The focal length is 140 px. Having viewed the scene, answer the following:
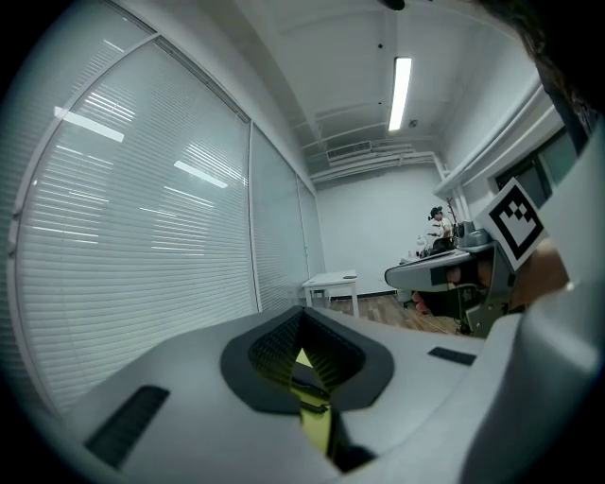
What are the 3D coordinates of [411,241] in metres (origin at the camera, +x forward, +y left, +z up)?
(2.449, -2.175, -0.030)

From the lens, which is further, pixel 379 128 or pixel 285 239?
pixel 379 128

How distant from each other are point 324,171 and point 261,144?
177.6cm

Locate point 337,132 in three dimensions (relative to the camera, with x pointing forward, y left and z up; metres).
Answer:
(2.347, -0.664, 2.084)

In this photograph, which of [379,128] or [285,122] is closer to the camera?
[285,122]

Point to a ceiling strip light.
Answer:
(400,94)

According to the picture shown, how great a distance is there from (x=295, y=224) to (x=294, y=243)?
24.7cm

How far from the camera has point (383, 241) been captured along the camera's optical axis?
8.611 ft

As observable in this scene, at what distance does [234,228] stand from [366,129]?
9.957 feet

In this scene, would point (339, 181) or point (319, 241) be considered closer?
point (319, 241)

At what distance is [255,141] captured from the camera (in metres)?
1.103

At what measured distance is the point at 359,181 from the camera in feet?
9.469

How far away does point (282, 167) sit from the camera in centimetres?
158.0

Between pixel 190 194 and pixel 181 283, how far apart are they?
1.282 feet

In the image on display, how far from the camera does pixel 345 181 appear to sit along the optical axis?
2979 millimetres

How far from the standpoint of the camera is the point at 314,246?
2.327m

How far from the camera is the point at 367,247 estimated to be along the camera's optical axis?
8.883 ft

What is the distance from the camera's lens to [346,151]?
233.8 cm
